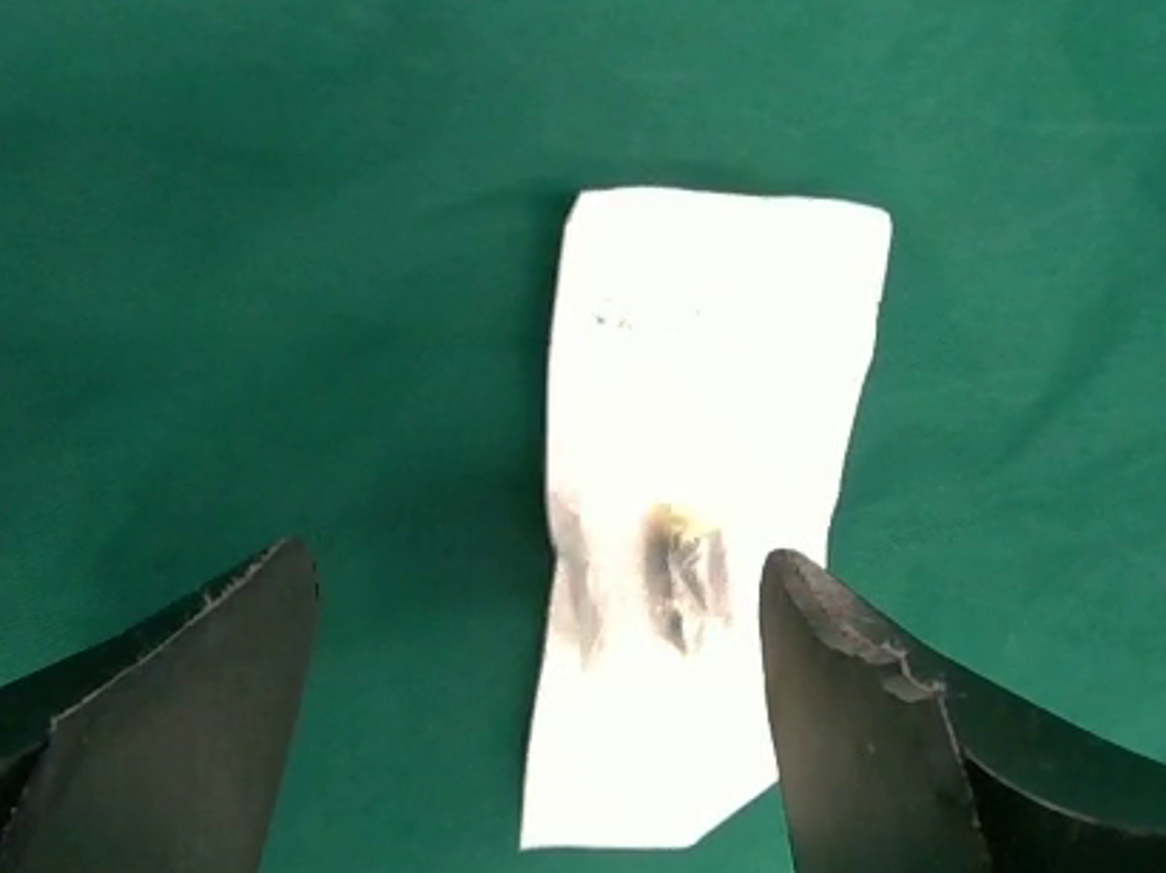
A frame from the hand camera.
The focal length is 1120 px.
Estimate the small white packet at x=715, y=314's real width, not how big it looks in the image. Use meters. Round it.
roughly 0.05 m
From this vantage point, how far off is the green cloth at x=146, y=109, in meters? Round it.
Roughly 0.14 m from the viewpoint.
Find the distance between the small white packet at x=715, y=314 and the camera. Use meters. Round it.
That's 0.17 m.
